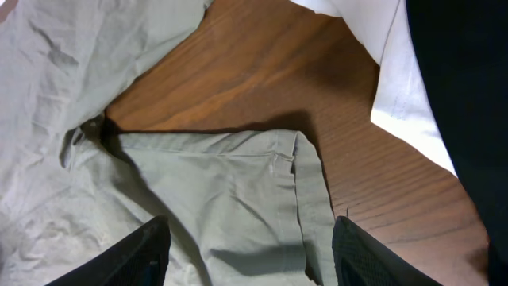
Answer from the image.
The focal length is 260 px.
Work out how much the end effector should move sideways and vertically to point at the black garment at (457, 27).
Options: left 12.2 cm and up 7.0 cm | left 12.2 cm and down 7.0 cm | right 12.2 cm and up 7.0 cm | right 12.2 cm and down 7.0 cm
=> right 12.2 cm and up 7.0 cm
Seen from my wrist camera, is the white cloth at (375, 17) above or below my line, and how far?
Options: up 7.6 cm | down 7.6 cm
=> up 7.6 cm
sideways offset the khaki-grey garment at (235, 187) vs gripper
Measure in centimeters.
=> left 1.7 cm
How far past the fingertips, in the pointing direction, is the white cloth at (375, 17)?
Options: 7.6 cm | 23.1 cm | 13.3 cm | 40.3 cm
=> 13.3 cm
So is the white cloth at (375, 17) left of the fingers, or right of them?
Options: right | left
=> right
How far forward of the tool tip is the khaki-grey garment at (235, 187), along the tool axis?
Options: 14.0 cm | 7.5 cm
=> 14.0 cm
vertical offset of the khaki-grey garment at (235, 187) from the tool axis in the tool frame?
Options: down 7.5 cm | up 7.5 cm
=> down 7.5 cm
